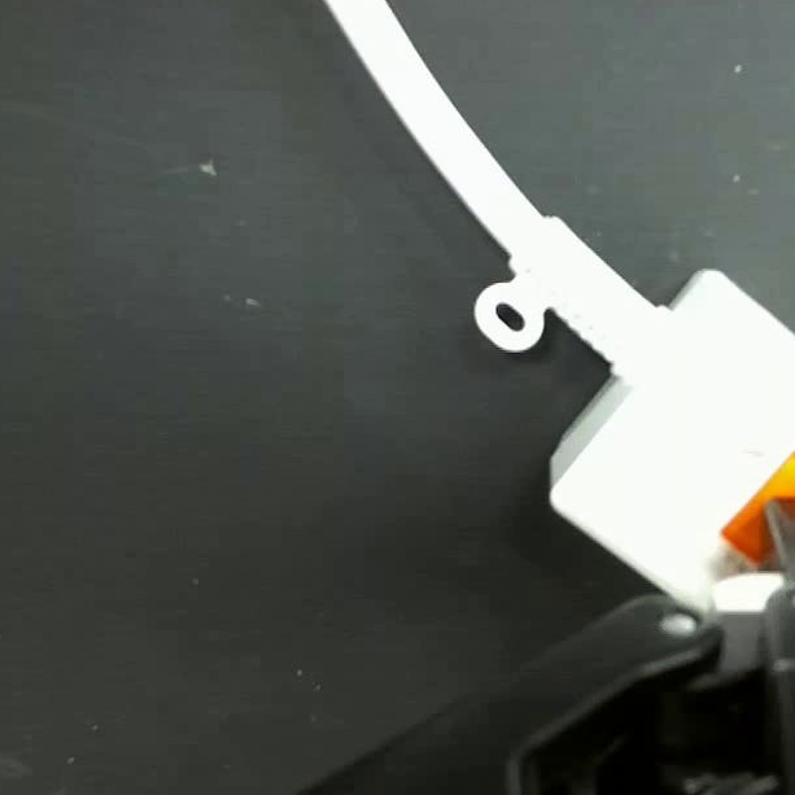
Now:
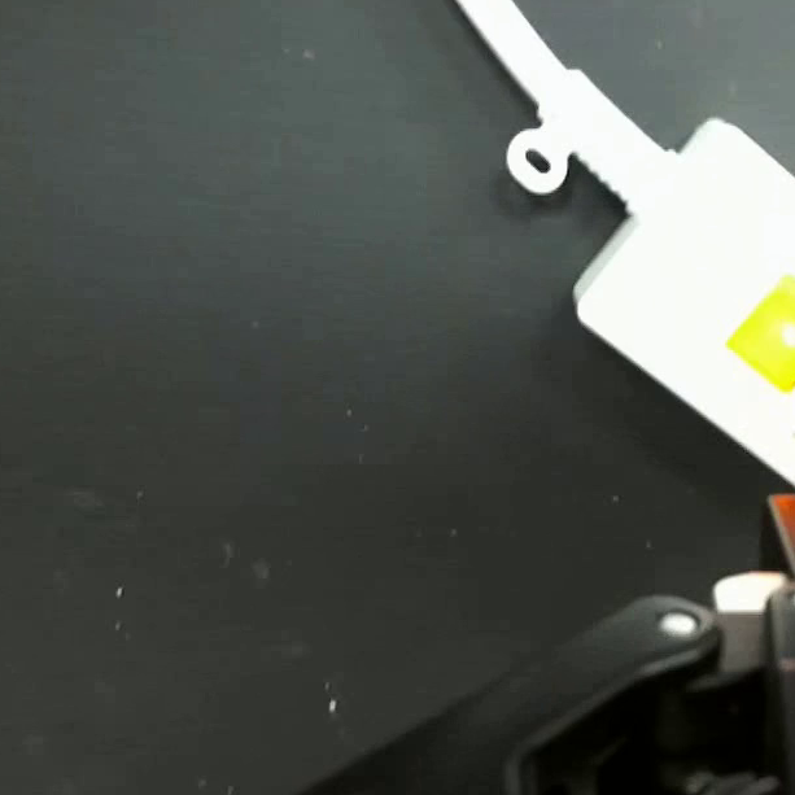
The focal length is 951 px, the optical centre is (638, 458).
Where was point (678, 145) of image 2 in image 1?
[669, 300]
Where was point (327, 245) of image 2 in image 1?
[275, 406]
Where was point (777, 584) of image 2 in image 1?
on the gripper
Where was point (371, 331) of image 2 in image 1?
[325, 497]
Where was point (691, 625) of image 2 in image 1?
on the gripper
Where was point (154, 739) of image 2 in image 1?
out of view
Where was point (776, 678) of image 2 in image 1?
on the gripper
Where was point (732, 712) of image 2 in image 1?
on the gripper
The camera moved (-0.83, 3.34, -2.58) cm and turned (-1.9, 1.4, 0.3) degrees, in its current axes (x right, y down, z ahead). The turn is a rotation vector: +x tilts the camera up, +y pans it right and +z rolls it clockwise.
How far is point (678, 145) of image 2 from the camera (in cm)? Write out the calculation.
Match in image 1: (669, 300)
Lens distortion: small
With the camera's turn undone = (669, 300) rotated by (1.9, -1.4, -0.3) degrees = (645, 267)
Disparity in y = 267 - 145 = 122 px
Pixels from centre = 267 - 458 = -191 px
Depth = (focal length * move down - pixels from centre * move ahead) / disparity = (951 * 3.34 - (-191) * (-2.58)) / 122 = (3176.34 - 492.78) / 122 = 2683.56 / 122 = 22.0 cm
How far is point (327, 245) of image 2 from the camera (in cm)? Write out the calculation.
Match in image 1: (275, 406)
Lens distortion: small
With the camera's turn undone = (275, 406) rotated by (1.9, -1.4, -0.3) degrees = (247, 376)
Disparity in y = 376 - 245 = 131 px
Pixels from centre = 376 - 458 = -82 px
Depth = (focal length * move down - pixels from centre * move ahead) / disparity = (951 * 3.34 - (-82) * (-2.58)) / 131 = (3176.34 - 211.56) / 131 = 2964.78 / 131 = 22.6 cm
